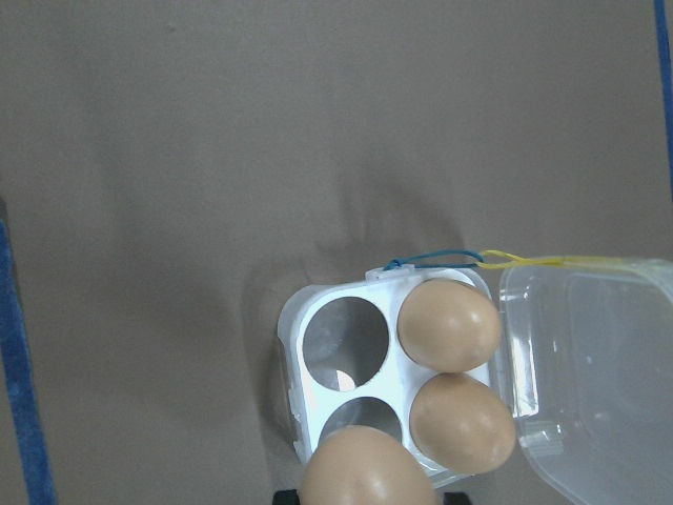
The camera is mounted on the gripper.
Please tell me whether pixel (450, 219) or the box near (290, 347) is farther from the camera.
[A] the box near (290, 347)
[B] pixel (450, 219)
B
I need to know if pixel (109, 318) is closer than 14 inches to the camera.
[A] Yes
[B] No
A
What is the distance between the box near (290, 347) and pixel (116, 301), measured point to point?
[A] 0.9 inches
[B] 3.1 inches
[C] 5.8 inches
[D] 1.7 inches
B
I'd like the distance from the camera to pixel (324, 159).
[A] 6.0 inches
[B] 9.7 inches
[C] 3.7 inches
B
